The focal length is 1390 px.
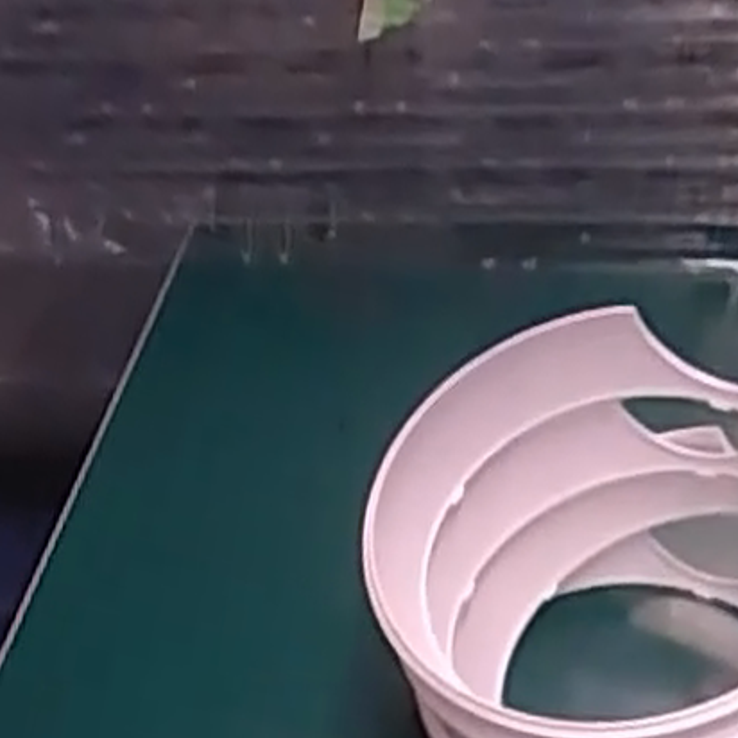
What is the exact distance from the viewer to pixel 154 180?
0.56 meters

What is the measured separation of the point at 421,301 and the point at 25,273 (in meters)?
0.55

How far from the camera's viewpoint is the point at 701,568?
1.307 ft

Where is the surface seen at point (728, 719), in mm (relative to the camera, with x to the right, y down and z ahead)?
(74, 72, 281)

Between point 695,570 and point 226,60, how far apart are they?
26.4 centimetres

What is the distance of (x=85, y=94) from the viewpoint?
21.65 inches

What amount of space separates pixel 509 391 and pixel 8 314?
0.76m

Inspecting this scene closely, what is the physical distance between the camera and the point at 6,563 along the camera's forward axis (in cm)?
120.9

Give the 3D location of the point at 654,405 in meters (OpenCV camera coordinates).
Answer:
(0.076, 0.010, 0.371)

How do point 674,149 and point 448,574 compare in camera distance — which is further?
point 674,149

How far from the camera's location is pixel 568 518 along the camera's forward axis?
385 millimetres

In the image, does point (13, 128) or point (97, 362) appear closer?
point (13, 128)

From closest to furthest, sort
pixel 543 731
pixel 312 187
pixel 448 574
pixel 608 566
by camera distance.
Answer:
pixel 543 731 → pixel 448 574 → pixel 608 566 → pixel 312 187

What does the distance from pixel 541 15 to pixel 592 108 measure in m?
0.04

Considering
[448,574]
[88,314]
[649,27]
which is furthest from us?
[88,314]

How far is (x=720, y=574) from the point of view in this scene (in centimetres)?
39.5

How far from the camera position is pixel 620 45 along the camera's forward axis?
0.50 m

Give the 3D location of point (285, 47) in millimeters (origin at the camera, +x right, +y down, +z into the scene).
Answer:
(-31, -118, 528)

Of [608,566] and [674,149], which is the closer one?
[608,566]

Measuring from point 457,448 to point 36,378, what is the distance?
786mm

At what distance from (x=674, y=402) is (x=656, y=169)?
0.19 metres

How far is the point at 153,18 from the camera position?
0.53m

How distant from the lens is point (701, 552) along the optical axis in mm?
397
